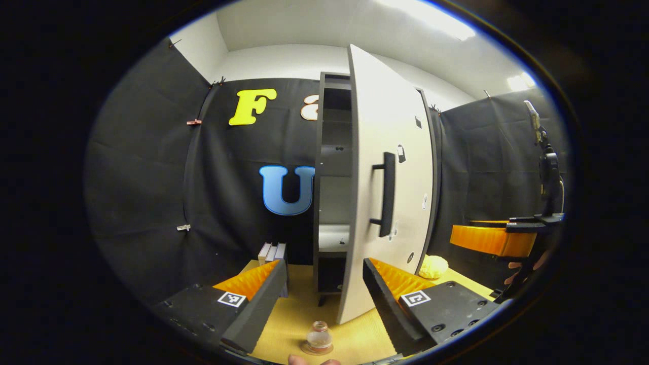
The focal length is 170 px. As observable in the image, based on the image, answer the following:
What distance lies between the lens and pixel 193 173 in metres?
0.751

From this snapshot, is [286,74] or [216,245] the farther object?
[286,74]

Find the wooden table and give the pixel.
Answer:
(299, 319)

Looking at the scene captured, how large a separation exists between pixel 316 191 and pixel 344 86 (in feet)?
1.347

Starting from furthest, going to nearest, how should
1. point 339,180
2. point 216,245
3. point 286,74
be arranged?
point 286,74
point 216,245
point 339,180

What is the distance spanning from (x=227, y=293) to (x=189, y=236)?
1.042 metres

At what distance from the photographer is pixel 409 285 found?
0.082m

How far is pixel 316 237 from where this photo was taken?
43.2cm

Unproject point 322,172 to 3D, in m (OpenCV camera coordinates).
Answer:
(-0.004, -0.062, 0.720)

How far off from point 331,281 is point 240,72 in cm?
156.0

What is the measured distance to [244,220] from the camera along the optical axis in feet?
2.755

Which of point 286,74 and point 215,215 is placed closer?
point 215,215

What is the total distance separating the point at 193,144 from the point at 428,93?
6.299ft

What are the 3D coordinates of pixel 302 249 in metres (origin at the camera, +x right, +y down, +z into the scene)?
(-0.123, 0.435, 0.894)

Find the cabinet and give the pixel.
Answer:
(334, 192)

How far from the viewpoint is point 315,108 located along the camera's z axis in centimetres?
93.1

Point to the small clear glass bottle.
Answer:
(319, 337)

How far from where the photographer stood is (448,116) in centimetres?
92.1

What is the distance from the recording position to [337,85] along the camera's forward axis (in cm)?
45.4

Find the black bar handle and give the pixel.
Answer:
(387, 195)

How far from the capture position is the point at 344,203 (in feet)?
2.400
